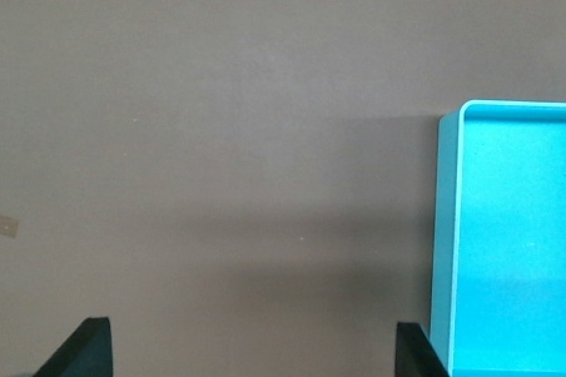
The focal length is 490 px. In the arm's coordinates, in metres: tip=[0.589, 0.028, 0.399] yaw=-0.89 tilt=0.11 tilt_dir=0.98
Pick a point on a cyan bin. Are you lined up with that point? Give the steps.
Cyan bin: pixel (446, 232)
Where the gripper would land: (288, 205)
Error right in the image ≈ 0.163 m
Error up in the image ≈ -0.023 m
Image right, in the arm's axes = (cos(yaw), sin(yaw)) = (cos(-0.89), sin(-0.89)) = (0.629, -0.777)
Image up, in the arm's axes = (-sin(yaw), cos(yaw)) = (0.777, 0.629)
Move = error right · image right + error up · image up = 0.163 · (0.629, -0.777) + (-0.023) · (0.777, 0.629) = (0.085, -0.141) m
Target = tip + move = (0.589, 0.028) + (0.085, -0.141) = (0.674, -0.113) m
Distance to move = √(0.085² + (-0.141)²) = 0.165 m
Lined up (within 0.02 m)? 0.165 ≥ 0.02, so no
